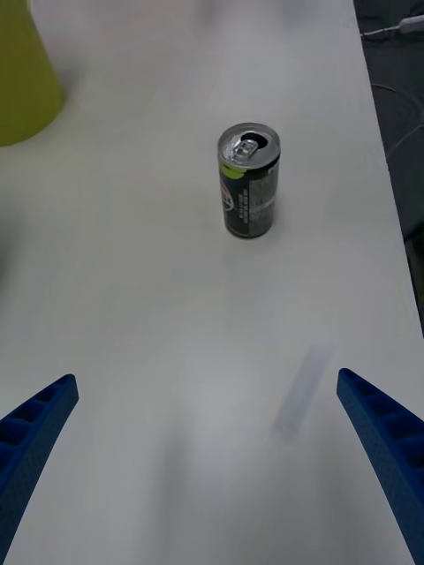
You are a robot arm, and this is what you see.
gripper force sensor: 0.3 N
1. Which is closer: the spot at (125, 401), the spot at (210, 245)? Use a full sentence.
Between the spot at (125, 401) and the spot at (210, 245), the one that comes first in depth is the spot at (125, 401).
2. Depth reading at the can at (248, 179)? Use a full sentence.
The scene depth at the can at (248, 179) is 11.2 inches.
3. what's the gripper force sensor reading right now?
the gripper force sensor reads 0.3 N.
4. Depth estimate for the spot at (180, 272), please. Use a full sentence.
From the viewpoint of this photo, the spot at (180, 272) is 13.9 inches away.
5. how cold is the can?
can't tell from a photo
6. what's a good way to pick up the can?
grip it gently around the sides and keep it upright, since it looks opened and might spill.
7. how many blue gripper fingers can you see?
two
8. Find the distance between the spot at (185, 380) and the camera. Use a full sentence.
Relative to the camera, the spot at (185, 380) sits at a depth of 11.9 inches.
